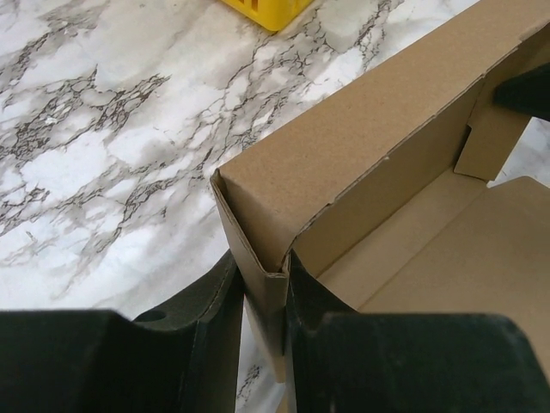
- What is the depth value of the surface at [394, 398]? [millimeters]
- 29 mm
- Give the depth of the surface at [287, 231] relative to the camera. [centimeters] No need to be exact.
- 9 cm
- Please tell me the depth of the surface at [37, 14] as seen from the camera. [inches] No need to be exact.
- 11 in
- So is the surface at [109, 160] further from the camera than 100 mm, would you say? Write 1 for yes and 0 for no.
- 1
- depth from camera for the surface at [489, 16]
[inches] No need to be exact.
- 6 in
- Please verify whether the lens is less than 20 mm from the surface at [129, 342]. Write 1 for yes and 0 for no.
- 0
